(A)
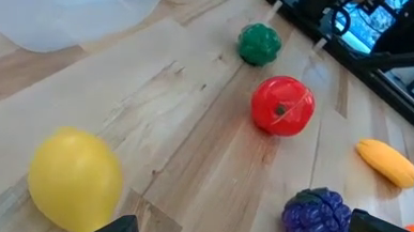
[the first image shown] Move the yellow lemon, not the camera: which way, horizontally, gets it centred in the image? Right
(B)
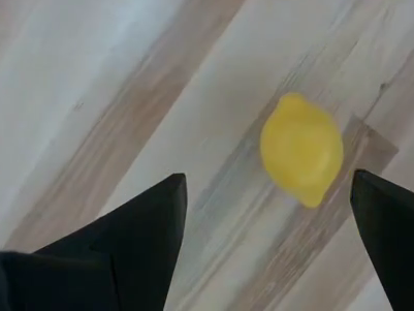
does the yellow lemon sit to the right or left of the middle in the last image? Right
